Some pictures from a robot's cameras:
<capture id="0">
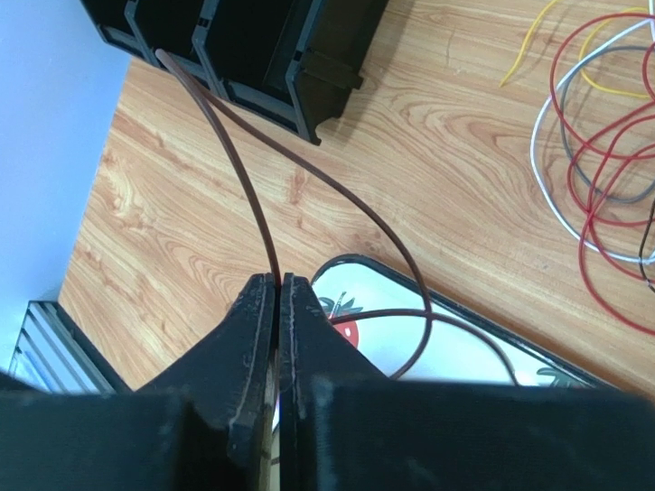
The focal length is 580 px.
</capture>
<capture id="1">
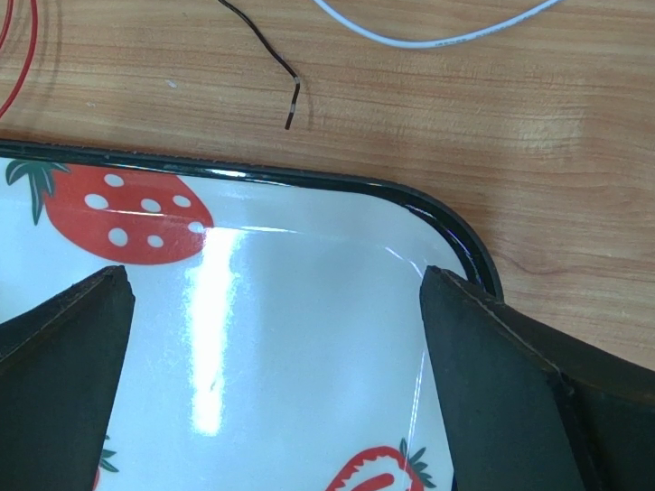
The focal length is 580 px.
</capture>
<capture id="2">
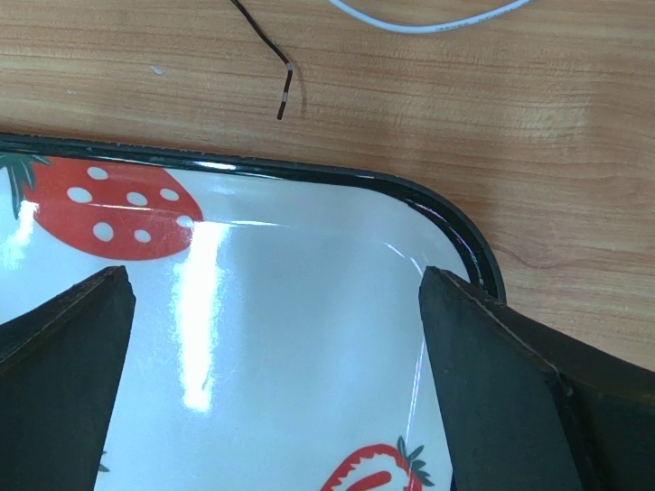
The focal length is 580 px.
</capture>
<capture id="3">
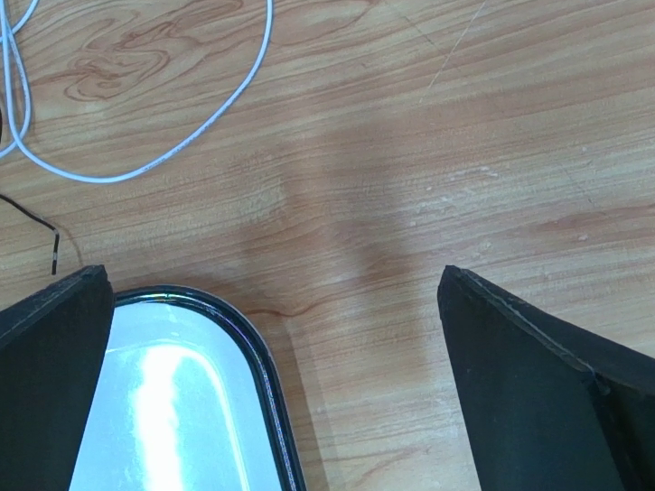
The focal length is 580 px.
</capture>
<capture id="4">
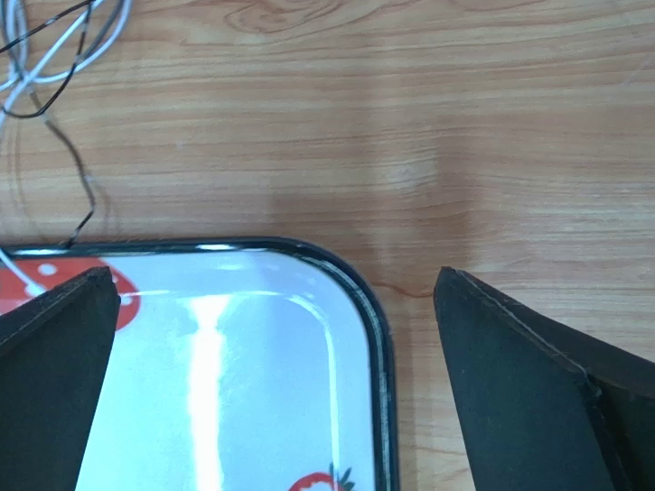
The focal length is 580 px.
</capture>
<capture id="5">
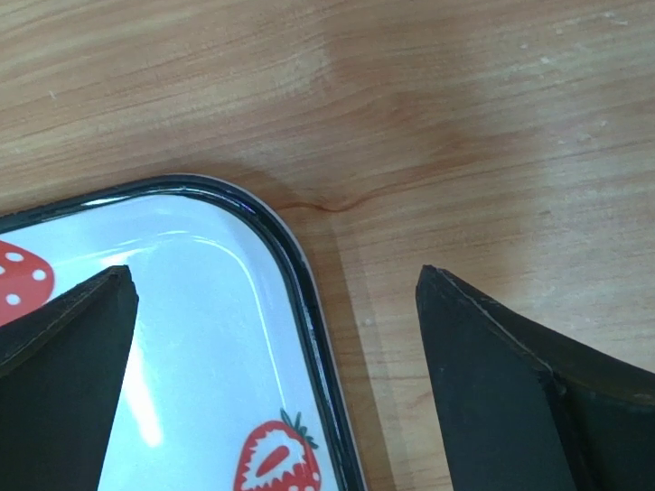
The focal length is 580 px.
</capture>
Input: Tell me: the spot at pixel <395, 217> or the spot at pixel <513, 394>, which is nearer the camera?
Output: the spot at pixel <513, 394>
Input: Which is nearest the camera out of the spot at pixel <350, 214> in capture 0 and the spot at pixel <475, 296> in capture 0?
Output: the spot at pixel <475, 296> in capture 0
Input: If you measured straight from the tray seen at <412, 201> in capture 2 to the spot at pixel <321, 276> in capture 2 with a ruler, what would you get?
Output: 41 millimeters
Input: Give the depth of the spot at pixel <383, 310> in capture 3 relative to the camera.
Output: 230 millimeters
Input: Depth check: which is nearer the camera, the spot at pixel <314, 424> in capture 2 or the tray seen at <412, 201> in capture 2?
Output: the tray seen at <412, 201> in capture 2
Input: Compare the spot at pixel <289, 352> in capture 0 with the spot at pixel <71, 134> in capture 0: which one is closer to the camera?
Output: the spot at pixel <289, 352> in capture 0
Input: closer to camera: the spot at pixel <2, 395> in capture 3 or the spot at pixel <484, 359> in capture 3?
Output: the spot at pixel <2, 395> in capture 3
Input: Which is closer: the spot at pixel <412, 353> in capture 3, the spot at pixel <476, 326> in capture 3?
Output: the spot at pixel <476, 326> in capture 3
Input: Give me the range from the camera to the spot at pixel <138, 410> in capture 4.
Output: 233 millimeters
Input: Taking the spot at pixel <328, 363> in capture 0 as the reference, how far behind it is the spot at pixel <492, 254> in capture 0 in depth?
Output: 304 millimeters
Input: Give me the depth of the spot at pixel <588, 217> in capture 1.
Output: 194 millimeters
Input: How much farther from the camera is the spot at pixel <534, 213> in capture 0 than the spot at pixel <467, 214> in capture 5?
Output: 194 millimeters
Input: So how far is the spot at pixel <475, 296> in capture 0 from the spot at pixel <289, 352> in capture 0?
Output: 323 millimeters
